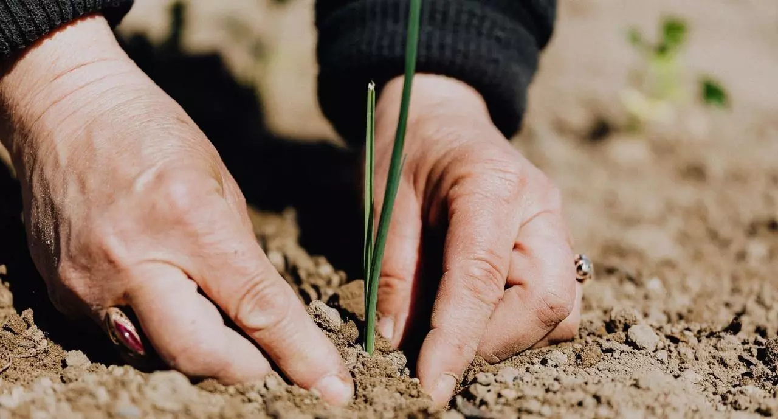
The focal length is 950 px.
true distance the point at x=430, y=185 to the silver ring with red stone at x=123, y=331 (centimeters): 15.4
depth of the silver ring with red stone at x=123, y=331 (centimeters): 35.2
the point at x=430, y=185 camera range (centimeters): 43.4
